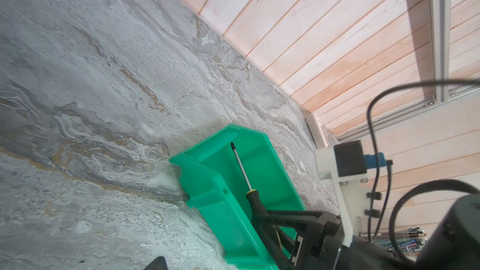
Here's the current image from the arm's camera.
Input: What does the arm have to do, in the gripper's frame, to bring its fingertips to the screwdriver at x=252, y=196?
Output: 11 mm to the left, 60 mm down, 125 mm forward
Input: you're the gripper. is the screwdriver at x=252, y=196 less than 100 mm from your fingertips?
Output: No
